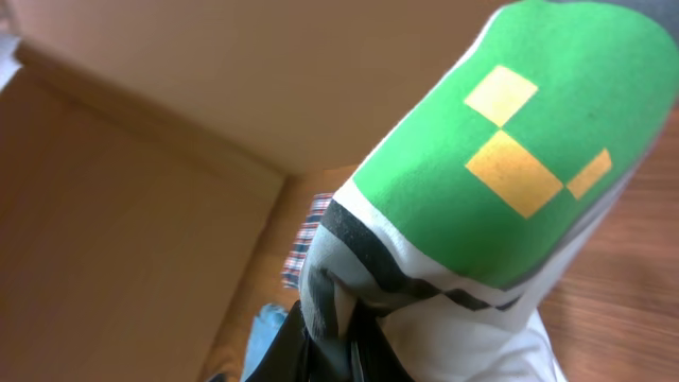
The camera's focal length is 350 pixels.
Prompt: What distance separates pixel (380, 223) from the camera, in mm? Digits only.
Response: 82

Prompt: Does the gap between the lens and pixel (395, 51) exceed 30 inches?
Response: No.

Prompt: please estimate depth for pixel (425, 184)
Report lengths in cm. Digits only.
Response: 8.0

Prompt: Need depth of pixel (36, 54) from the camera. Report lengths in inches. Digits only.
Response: 33.4

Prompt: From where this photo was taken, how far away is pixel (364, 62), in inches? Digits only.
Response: 19.7

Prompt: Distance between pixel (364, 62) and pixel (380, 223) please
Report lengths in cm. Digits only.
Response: 46.2

